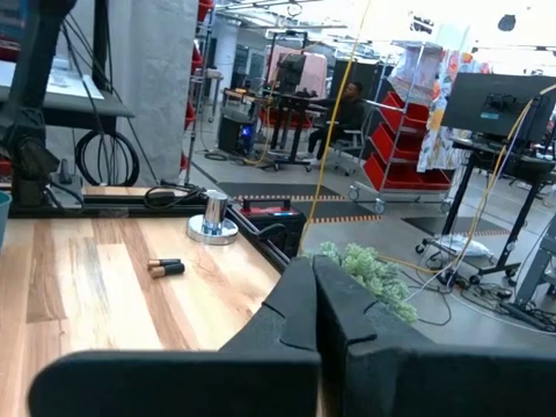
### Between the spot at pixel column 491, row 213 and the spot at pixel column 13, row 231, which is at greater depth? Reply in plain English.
The spot at pixel column 491, row 213 lies farther out.

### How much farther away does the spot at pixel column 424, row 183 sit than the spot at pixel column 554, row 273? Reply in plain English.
Estimated 1.59 meters.

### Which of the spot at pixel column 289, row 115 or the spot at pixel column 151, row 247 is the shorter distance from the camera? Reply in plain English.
That's the spot at pixel column 151, row 247.

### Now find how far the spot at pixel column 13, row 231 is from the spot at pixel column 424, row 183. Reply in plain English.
Straight line: 4.33 meters.

